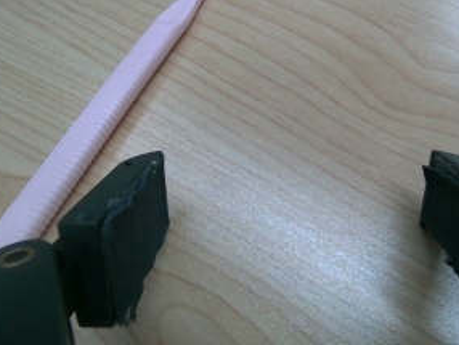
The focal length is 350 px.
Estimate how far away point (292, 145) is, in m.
0.118
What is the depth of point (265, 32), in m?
0.143
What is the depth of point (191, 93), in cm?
12.8
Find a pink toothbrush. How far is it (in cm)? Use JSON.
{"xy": [29, 214], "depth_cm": 10.1}
